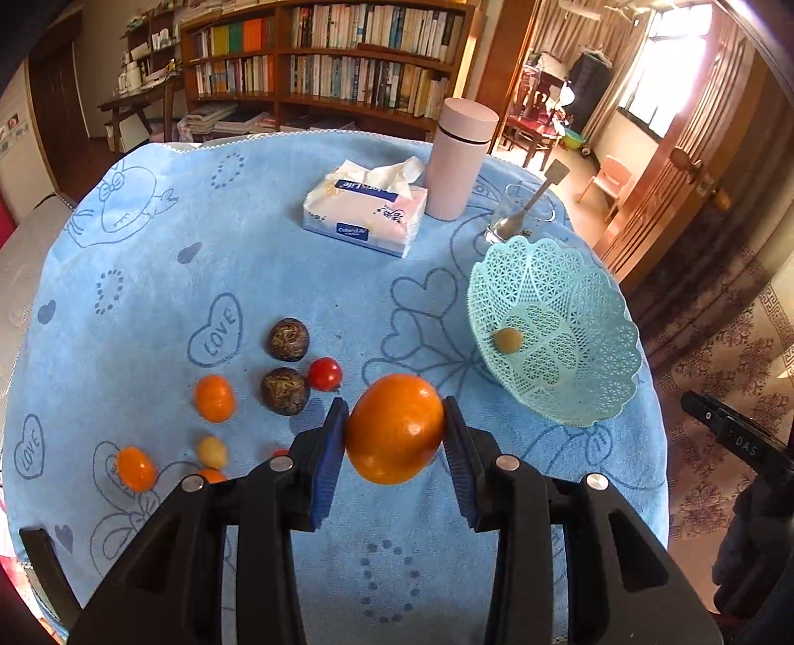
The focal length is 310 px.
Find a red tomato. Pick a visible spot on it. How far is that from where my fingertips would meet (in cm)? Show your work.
Where the fingertips would meet: pixel (393, 407), depth ~ 13.1 cm
Red tomato: pixel (324, 373), depth ~ 24.5 cm
Forward = object depth - fingertip depth = 24.5 - 13.1 = 11.4 cm
Right of the fingertips ~ -5.7 cm
Down from the fingertips ~ 0.3 cm
Straight-line distance = sqrt(forward**2 + right**2 + down**2) = sqrt(11.4**2 + (-5.7)**2 + 0.3**2) = 12.7 cm
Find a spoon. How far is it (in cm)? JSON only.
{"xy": [521, 214], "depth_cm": 32.1}
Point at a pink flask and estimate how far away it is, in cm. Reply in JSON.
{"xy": [459, 164], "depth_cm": 31.3}
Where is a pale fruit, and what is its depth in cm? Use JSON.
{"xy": [212, 452], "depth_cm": 19.7}
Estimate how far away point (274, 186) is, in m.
0.37
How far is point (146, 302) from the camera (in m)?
0.26
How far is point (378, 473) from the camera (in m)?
0.10
